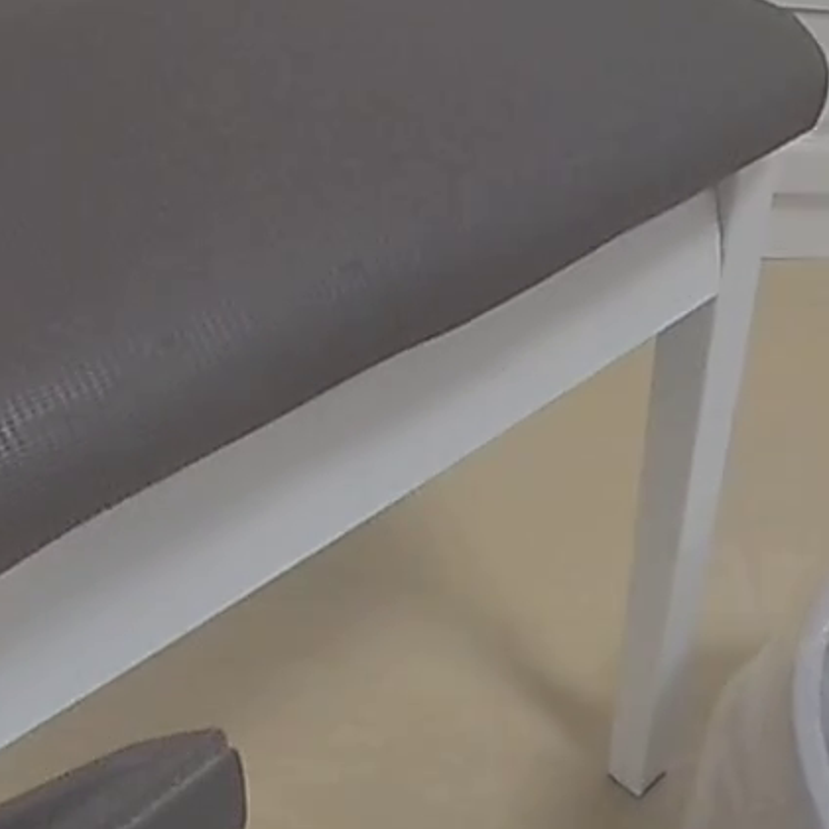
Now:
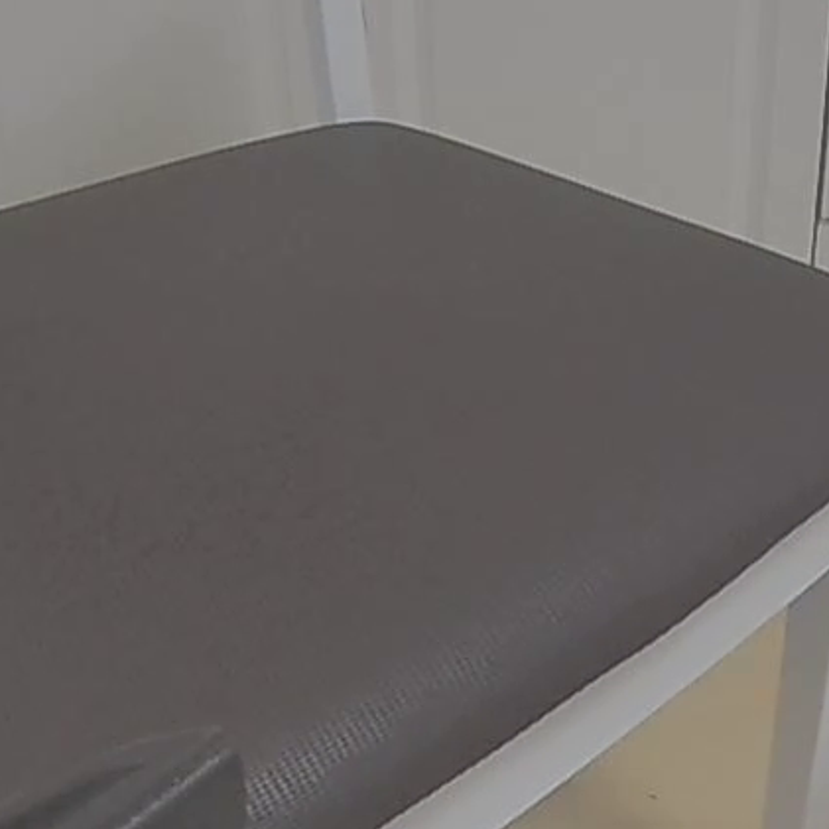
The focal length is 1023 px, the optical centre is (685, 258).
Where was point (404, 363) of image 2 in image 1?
[213, 31]
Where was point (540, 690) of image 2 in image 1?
[315, 358]
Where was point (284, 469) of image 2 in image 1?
[51, 123]
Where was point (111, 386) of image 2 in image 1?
out of view
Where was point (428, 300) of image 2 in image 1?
out of view
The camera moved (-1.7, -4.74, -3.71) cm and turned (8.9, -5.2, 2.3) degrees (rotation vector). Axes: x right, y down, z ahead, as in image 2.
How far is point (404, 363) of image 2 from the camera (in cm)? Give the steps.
Match in image 1: (213, 31)
Lens distortion: too large to triangulate
Depth ~ 31.1 cm
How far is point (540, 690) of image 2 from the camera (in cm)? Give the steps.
Match in image 1: (315, 358)
Lens distortion: too large to triangulate
Depth ~ 21.5 cm
